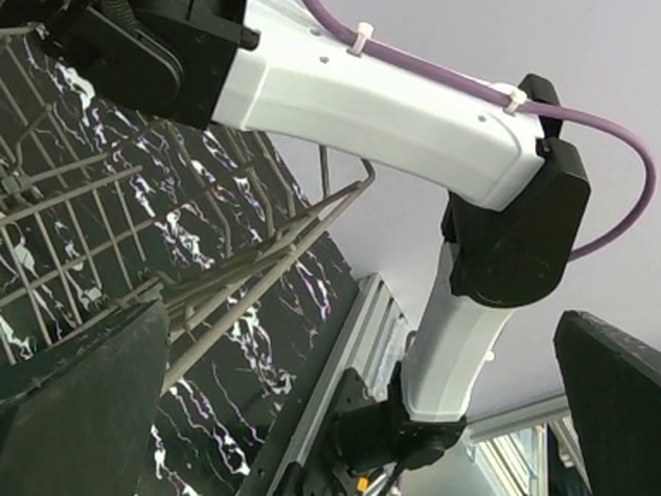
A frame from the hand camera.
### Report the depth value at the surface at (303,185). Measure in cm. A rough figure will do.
Around 90 cm.

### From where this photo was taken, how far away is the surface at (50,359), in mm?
Roughly 108 mm.

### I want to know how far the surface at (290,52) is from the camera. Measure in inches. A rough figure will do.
It's 13 in away.

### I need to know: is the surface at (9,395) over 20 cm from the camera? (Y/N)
N

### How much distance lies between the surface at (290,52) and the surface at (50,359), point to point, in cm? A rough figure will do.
I'd say 25 cm.

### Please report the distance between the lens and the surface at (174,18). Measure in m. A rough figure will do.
Approximately 0.30 m.

